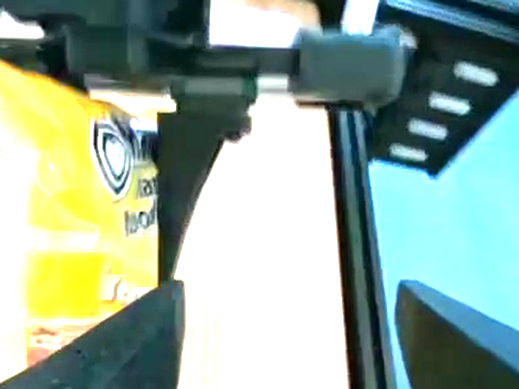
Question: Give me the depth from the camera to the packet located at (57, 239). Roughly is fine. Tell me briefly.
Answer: Looks like 5 inches.

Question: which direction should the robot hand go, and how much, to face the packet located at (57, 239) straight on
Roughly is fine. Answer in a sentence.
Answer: 2 inches to the left and 0 inches up should do it.

